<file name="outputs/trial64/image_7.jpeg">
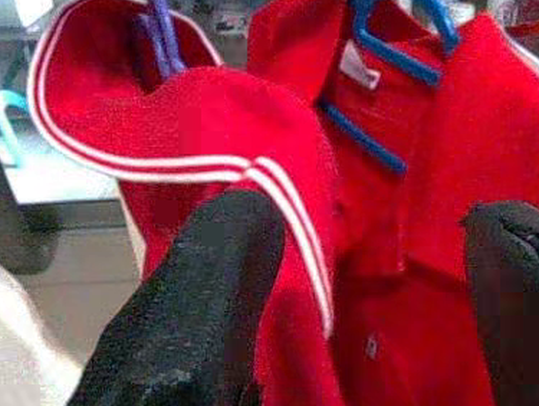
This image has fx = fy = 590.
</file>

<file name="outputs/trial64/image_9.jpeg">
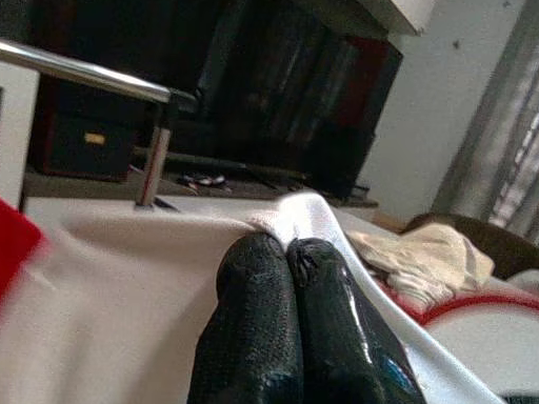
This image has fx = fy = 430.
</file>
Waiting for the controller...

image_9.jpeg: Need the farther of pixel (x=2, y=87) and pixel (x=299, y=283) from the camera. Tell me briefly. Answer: Pixel (x=2, y=87) is further.
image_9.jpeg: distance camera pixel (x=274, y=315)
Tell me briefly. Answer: Pixel (x=274, y=315) sits about 0.063 meters away.
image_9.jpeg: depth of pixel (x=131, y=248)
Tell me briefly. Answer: About 0.112 meters.
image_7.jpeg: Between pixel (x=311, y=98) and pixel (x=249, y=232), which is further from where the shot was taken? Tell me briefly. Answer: That's pixel (x=311, y=98).
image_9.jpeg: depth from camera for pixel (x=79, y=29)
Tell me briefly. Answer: 0.948 meters.
